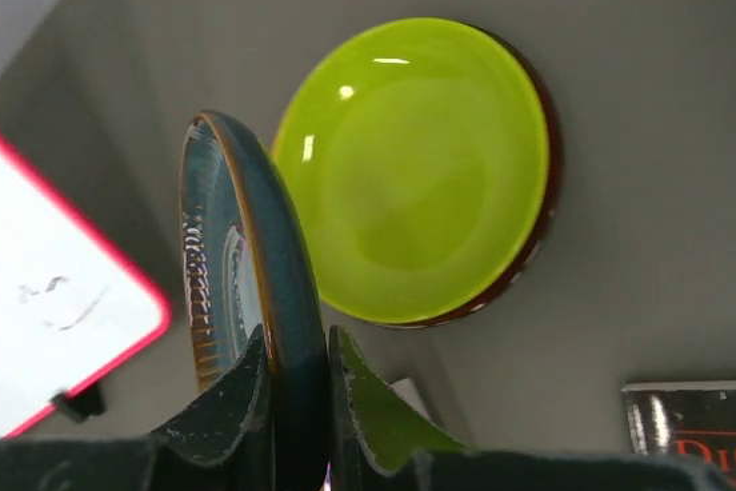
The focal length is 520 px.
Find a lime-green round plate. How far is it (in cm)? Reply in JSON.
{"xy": [411, 154], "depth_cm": 27.5}
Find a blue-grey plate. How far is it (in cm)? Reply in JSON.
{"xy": [243, 275], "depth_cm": 21.8}
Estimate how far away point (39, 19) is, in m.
0.50
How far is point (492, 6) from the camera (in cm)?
26.6
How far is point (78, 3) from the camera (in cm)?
46.5
